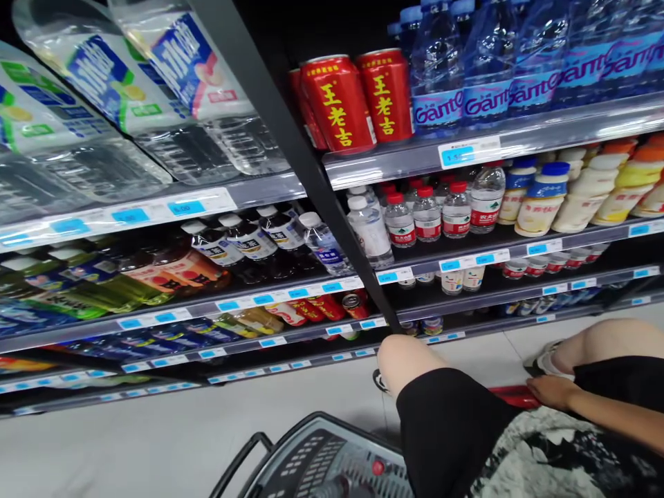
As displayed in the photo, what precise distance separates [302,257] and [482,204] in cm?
41.6

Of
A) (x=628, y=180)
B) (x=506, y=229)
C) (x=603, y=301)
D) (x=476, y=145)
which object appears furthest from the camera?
(x=603, y=301)

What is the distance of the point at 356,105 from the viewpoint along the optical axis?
242 millimetres

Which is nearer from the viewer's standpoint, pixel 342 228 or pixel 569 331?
pixel 342 228

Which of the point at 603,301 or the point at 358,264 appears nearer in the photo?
the point at 358,264

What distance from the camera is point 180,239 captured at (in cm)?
56.0

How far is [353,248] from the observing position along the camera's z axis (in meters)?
0.396

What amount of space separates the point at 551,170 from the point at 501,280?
0.534 m

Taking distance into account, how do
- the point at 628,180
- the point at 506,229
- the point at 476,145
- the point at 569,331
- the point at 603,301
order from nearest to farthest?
the point at 476,145 < the point at 628,180 < the point at 506,229 < the point at 603,301 < the point at 569,331

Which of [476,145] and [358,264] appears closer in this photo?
[476,145]

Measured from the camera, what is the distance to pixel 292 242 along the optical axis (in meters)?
0.470

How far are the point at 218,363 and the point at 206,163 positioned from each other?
53.68 inches

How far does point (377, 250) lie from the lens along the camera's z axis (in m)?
0.417

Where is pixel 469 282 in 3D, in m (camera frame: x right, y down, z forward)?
(0.403, 0.133, 0.577)

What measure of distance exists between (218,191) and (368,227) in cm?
21.5

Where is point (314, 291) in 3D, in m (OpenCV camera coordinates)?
(-0.035, 0.126, 0.520)

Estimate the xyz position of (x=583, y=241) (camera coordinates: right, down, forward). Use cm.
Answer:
(54.9, -2.2, 36.6)

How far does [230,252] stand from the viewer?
1.606ft

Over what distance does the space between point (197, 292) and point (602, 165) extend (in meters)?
0.909

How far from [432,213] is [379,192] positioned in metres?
0.175

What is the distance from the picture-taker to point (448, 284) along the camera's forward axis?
58.9 centimetres

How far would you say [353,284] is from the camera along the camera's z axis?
49.0cm

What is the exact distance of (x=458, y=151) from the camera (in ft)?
0.813
